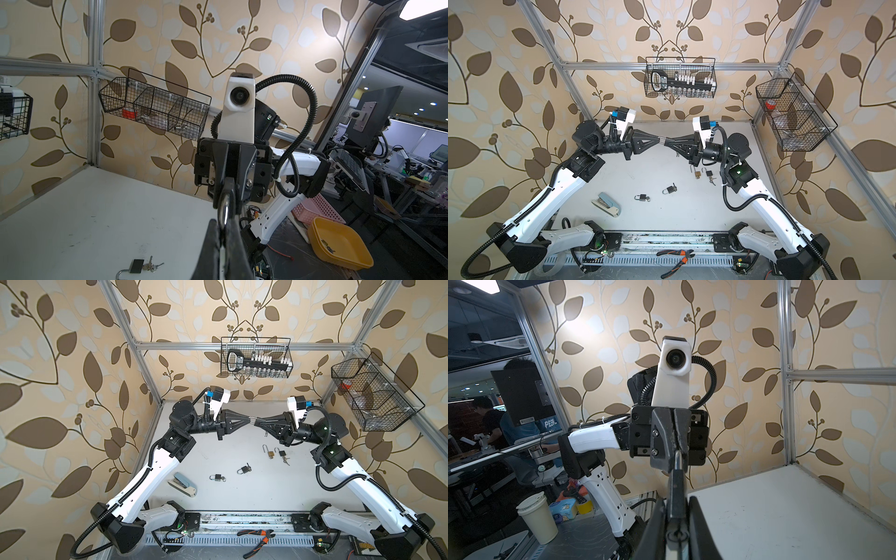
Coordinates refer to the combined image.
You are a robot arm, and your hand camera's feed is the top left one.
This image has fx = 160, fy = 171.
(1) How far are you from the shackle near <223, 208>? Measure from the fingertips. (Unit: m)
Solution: 0.013 m
